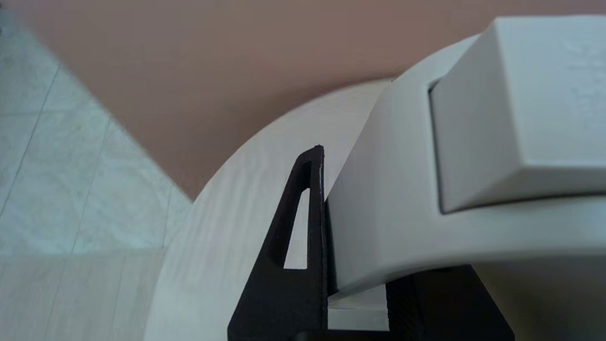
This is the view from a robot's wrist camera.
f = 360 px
> How long would a straight line from the spot at pixel column 16, row 51 to the spot at pixel column 128, row 176 be?
(A) 3 feet
(B) 29 feet
(C) 7 feet
(D) 14 feet
(A)
> Which one is closer up, the spot at pixel column 16, row 51 or the spot at pixel column 155, row 254?
(A) the spot at pixel column 16, row 51
(B) the spot at pixel column 155, row 254
(B)
> Find the real distance, not the image one, between the spot at pixel column 89, row 259 and the spot at pixel column 46, row 208. I need it in feet. Roughly is fine.
1 foot.
> nearer the camera? the spot at pixel column 150, row 16 or the spot at pixel column 46, row 208
(A) the spot at pixel column 46, row 208
(B) the spot at pixel column 150, row 16
(B)
> How far away does the spot at pixel column 128, row 176 sit from the point where this was shot?
(A) 10 feet
(B) 20 feet
(C) 4 feet
(D) 43 feet
(C)
